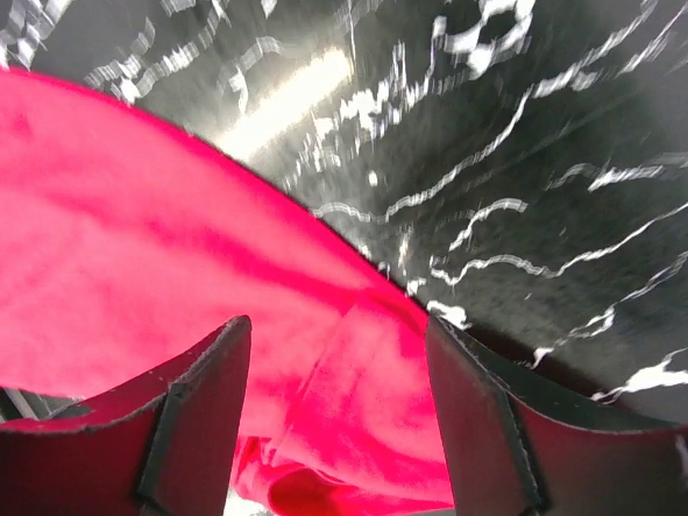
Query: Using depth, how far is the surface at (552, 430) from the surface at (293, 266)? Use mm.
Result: About 191 mm, straight-line.
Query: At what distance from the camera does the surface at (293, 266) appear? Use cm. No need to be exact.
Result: Around 24 cm.
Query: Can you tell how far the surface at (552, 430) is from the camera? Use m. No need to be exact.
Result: That's 0.06 m.
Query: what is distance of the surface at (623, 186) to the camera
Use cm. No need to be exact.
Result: Its depth is about 21 cm.
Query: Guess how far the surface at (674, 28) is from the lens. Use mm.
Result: I'd estimate 191 mm.
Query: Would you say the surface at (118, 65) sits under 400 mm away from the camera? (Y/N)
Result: Y
